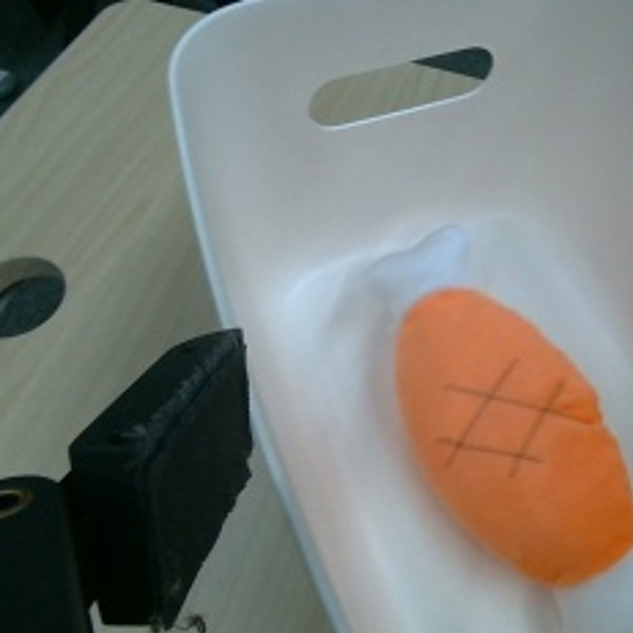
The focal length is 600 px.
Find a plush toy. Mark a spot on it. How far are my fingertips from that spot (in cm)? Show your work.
Where the fingertips would meet: at (459, 368), depth ≈ 11.4 cm
Plush toy: at (516, 445), depth ≈ 22.7 cm
Forward = object depth - fingertip depth = 22.7 - 11.4 = 11.3 cm
Right of the fingertips ≈ 3.2 cm
Down from the fingertips ≈ 3.7 cm
Total distance = √(forward² + right² + down²) = √(11.3² + 3.2² + 3.7²) = 12.3 cm
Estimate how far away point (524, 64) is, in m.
0.258
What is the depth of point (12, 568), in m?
0.054
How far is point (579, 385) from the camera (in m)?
0.236
